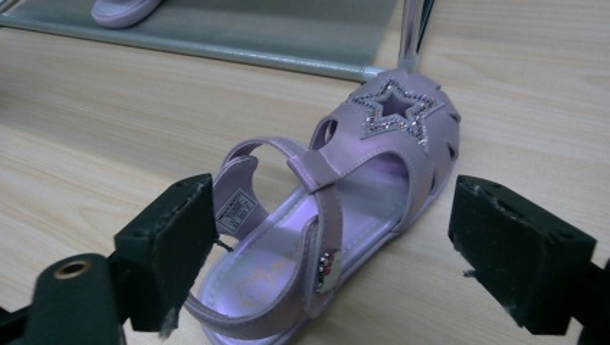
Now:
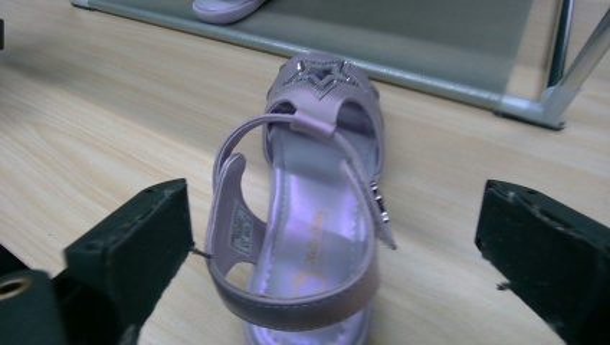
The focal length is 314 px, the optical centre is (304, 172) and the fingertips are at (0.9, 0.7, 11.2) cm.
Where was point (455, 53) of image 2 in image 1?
[333, 29]
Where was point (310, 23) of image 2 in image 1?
[206, 15]
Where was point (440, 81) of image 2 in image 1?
[313, 60]
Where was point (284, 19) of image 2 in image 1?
[182, 14]
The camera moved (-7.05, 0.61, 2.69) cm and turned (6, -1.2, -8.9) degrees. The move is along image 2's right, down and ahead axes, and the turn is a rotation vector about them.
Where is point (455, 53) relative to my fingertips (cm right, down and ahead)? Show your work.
Match in image 1: (333, 29)
Lens distortion: small
Without the rotation = (333, 29) rotated by (-6, 1.2, 8.9) degrees = (357, 73)
Disparity in x = 357 - 455 = -98 px
Pixels from centre = 357 - 304 = 53 px
Depth = (focal length * move right - pixels from centre * move ahead) / disparity = (314 * (-7.05) - 53 * 2.69) / (-98) = (-2213.7 - 142.57) / (-98) = -2356.27 / (-98) = 24.0 cm
Right of the camera = (x - centre x) * depth / focal length = (455 - 304) * 24.0 / 314 = 11.5 cm
Down from the camera = (y - centre y) * depth / focal length = (53 - 172) * 24.0 / 314 = -9.1 cm
From the fingertips = (right, down, depth) - fingertips = (11.5, -9.1, 24.0) - (0.9, 0.7, 11.2) = (10.6, -9.8, 12.8) cm
Between the fingers? no
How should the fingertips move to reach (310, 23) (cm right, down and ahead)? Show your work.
Match in image 1: (206, 15)
Lens distortion: small
Without the rotation = (206, 15) rotated by (-6, 1.2, 8.9) degrees = (239, 43)
Disparity in x = 239 - 310 = -71 px
Pixels from centre = 239 - 304 = -65 px
Depth = (focal length * move right - pixels from centre * move ahead) / disparity = (314 * (-7.05) - (-65) * 2.69) / (-71) = (-2213.7 - (-174.85)) / (-71) = -2038.85 / (-71) = 28.7 cm
Right of the camera = (x - centre x) * depth / focal length = (310 - 304) * 28.7 / 314 = 0.5 cm
Down from the camera = (y - centre y) * depth / focal length = (23 - 172) * 28.7 / 314 = -13.6 cm
From the fingertips = (right, down, depth) - fingertips = (0.5, -13.6, 28.7) - (0.9, 0.7, 11.2) = (-0.4, -14.3, 17.5) cm
Between the fingers? no
